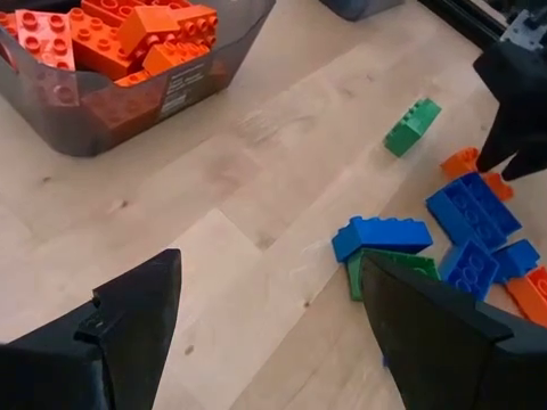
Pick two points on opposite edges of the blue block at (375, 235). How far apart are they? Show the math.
Actual size: about 7.2 cm
Opposite edges: (331, 241), (426, 229)
Apparent size = sqrt((426 - 331)^2 + (241 - 229)^2) = 96 px
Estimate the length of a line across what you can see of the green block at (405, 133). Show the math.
Actual size: about 6.6 cm
Opposite edges: (390, 151), (433, 102)
Apparent size = sqrt((433 - 390)^2 + (151 - 102)^2) = 65 px
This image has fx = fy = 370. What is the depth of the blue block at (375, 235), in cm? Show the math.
Depth = focal length * actual size / apparent size = 370 * 7.2 / 96 = 27.8 cm
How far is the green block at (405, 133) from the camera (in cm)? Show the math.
Depth = focal length * actual size / apparent size = 370 * 6.6 / 65 = 37.6 cm
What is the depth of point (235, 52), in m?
0.287
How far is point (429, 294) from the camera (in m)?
0.076
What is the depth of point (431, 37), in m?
0.527
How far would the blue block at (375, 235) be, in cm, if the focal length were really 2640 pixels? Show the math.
Depth = focal length * actual size / apparent size = 2640 * 7.2 / 96 = 198.0 cm
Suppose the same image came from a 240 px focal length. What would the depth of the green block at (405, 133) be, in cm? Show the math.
Depth = focal length * actual size / apparent size = 240 * 6.6 / 65 = 24.4 cm
